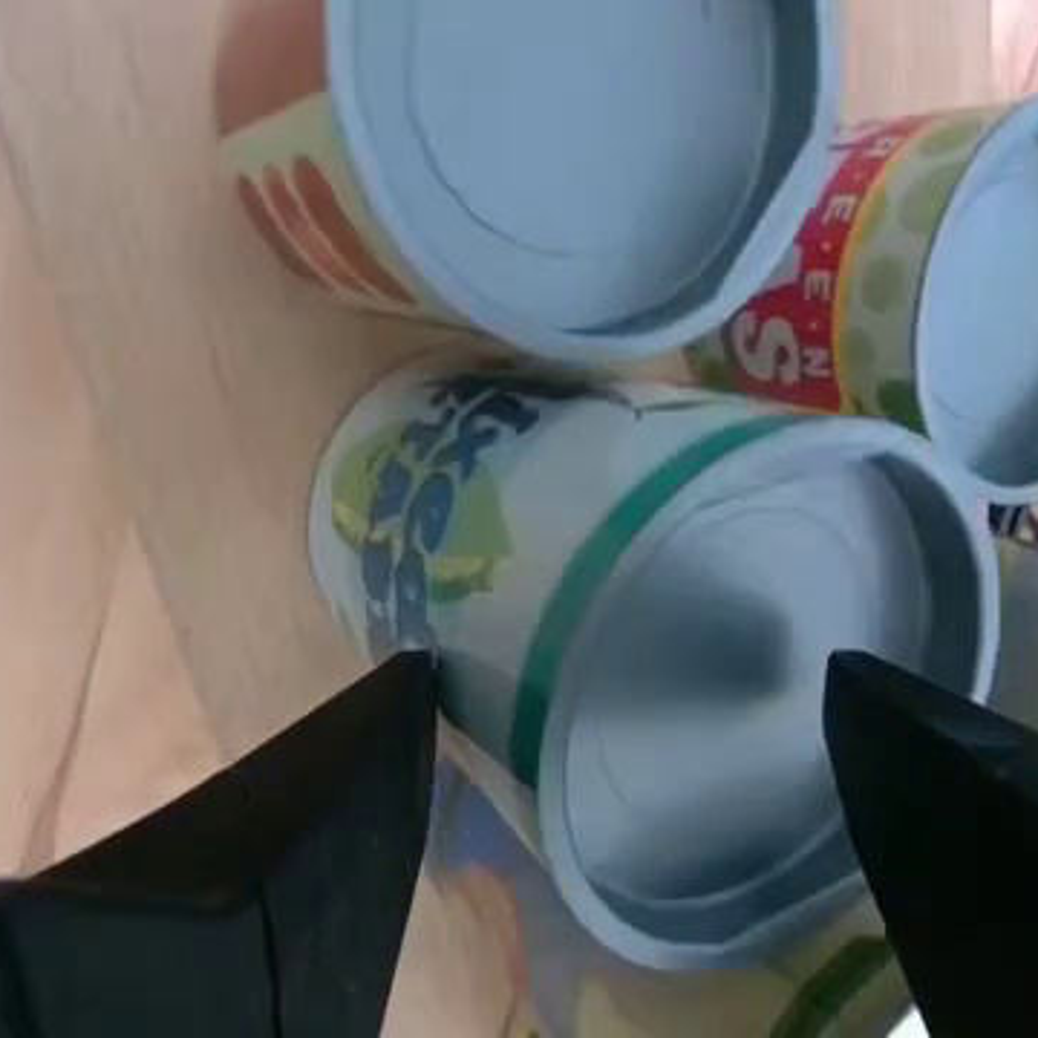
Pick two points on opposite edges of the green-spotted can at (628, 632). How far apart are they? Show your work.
True size ≈ 6.0 cm
Opposite edges: (466, 763), (886, 425)
Apparent size = √((886 − 466)² + (763 − 425)²) = 539 px
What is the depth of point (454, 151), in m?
0.101
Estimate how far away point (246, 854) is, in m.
0.061
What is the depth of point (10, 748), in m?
0.282
